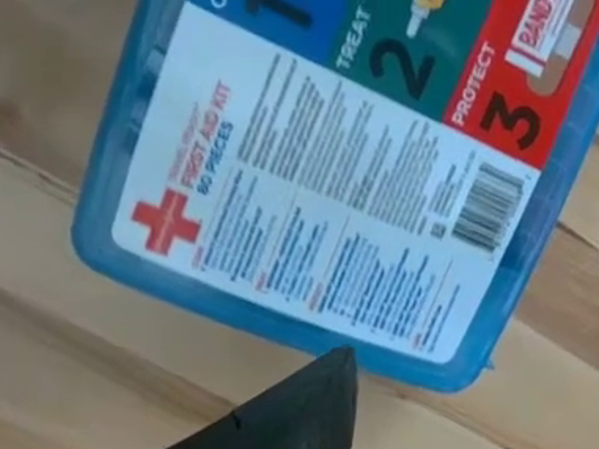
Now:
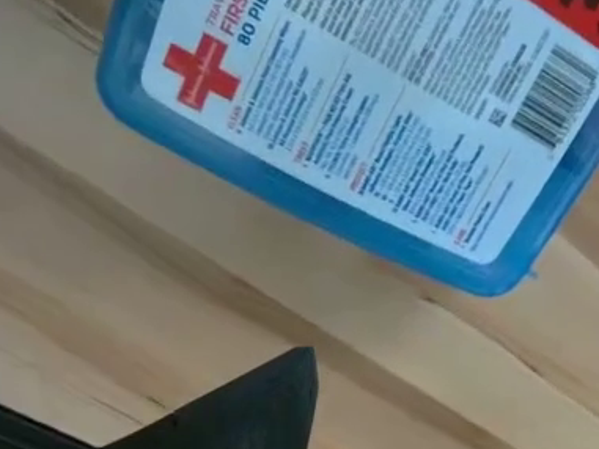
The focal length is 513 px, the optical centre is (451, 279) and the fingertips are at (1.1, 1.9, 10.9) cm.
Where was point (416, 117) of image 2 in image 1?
[363, 239]
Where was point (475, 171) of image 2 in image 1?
[424, 280]
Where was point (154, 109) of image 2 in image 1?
[125, 258]
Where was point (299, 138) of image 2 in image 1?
[258, 269]
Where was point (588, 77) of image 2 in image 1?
[516, 187]
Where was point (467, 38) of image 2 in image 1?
[402, 166]
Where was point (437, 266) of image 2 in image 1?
[400, 369]
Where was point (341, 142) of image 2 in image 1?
[298, 267]
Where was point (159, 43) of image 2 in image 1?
[127, 202]
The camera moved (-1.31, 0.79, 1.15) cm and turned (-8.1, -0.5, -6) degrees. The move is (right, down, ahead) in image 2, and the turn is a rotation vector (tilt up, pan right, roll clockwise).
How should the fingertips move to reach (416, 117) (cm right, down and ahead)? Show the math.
Same point in image 1: (363, 239)
Lens distortion: small
Without the rotation = (363, 239) rotated by (8.1, 0.5, 6) degrees = (374, 156)
Shift in x = 374 − 416 = -42 px
Pixels from centre = 374 − 451 = -77 px
Depth = (focal length × move right − pixels from centre × move ahead) ÷ shift = (513 × (-1.31) − (-77) × 1.15) ÷ (-42) = (-672.03 − (-88.55)) ÷ (-42) = -583.48 ÷ (-42) = 13.9 cm
Right of the camera = (x − centre x) × depth ÷ focal length = (416 − 451) × 13.9 ÷ 513 = -0.9 cm
Down from the camera = (y − centre y) × depth ÷ focal length = (117 − 279) × 13.9 ÷ 513 = -4.4 cm
From the fingertips = (right, down, depth) − fingertips = (-0.9, -4.4, 13.9) − (1.1, 1.9, 10.9) = (-2.0, -6.3, 3.0) cm
Is that point where the fingertips would close? no
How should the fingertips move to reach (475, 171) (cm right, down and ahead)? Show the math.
Same point in image 1: (424, 280)
Lens distortion: small
Without the rotation = (424, 280) rotated by (8.1, 0.5, 6) degrees = (432, 205)
Shift in x = 432 − 475 = -43 px
Pixels from centre = 432 − 451 = -19 px
Depth = (focal length × move right − pixels from centre × move ahead) ÷ shift = (513 × (-1.31) − (-19) × 1.15) ÷ (-43) = (-672.03 − (-21.85)) ÷ (-43) = -650.18 ÷ (-43) = 15.1 cm
Right of the camera = (x − centre x) × depth ÷ focal length = (475 − 451) × 15.1 ÷ 513 = 0.7 cm
Down from the camera = (y − centre y) × depth ÷ focal length = (171 − 279) × 15.1 ÷ 513 = -3.2 cm
From the fingertips = (right, down, depth) − fingertips = (0.7, -3.2, 15.1) − (1.1, 1.9, 10.9) = (-0.4, -5.1, 4.2) cm
Is that point where the fingertips would close? no
